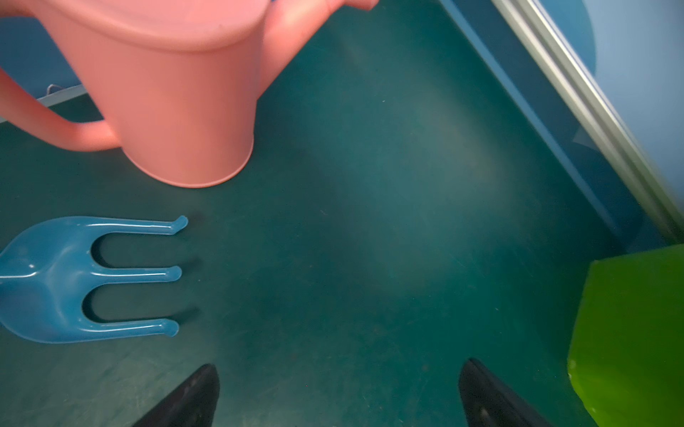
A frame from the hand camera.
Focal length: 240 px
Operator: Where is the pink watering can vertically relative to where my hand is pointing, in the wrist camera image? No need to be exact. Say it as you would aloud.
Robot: Up: one hundred millimetres.
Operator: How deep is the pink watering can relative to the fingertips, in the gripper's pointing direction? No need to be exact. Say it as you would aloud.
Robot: Fifty-two millimetres.
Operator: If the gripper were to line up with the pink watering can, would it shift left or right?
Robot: Left.
